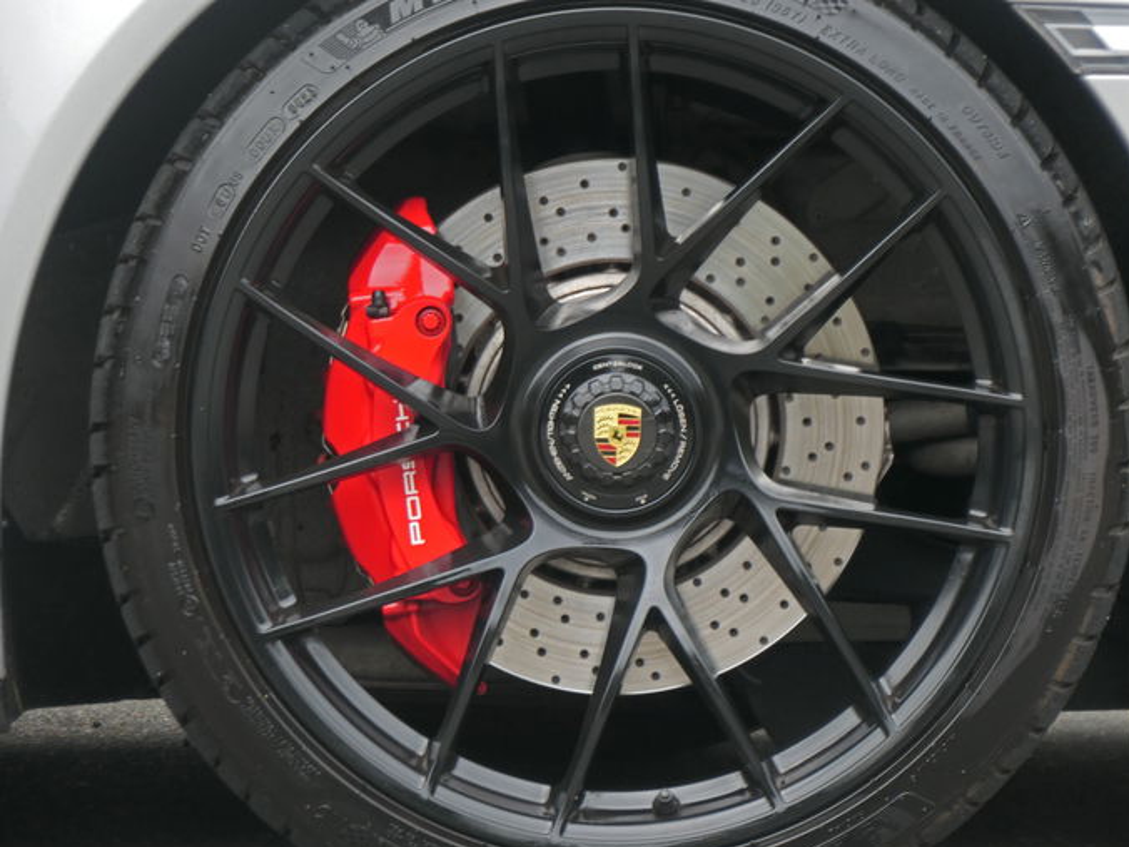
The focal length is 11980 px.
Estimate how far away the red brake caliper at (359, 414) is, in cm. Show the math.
Edges: (405, 199), (448, 684)
Real size ≈ 31.8 cm
Size in the image = √((448 - 405)² + (684 - 199)²) = 487 px
Distance from the camera = focal length × real size / size in the image = 11980 × 31.8 / 487 = 782.3 cm
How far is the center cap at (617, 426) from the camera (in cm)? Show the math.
Edges: (617, 354), (617, 517)
Real size ≈ 10.5 cm
Size in the image = 517 - 354 = 163 px
Distance from the camera = focal length × real size / size in the image = 11980 × 10.5 / 163 = 771.7 cm
